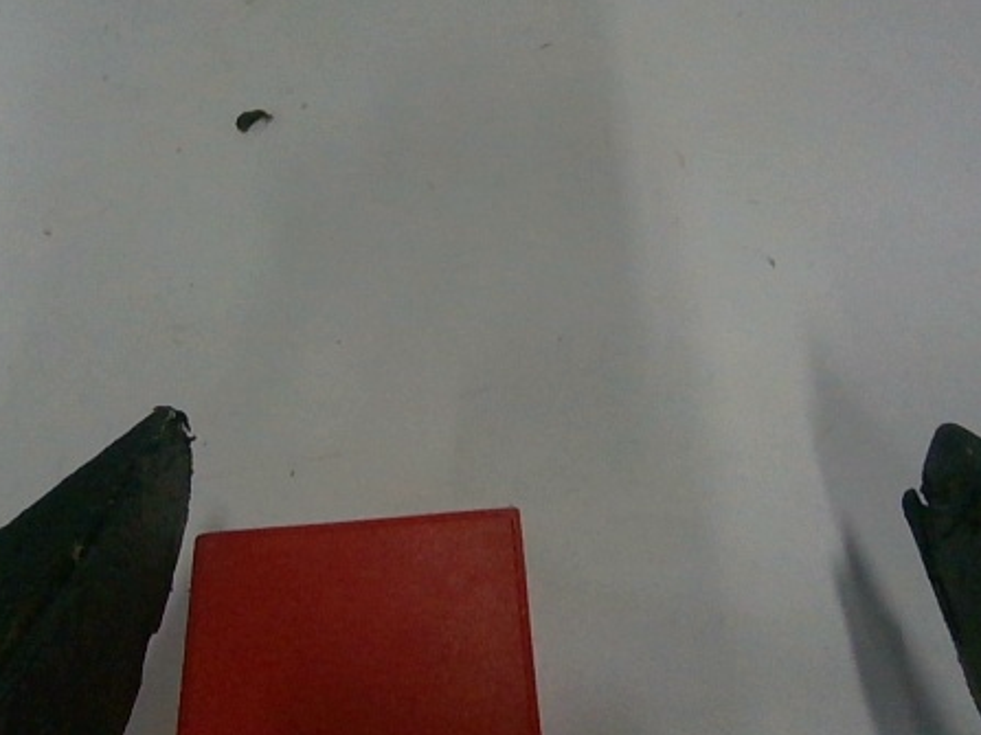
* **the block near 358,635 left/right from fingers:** 2.0 cm left
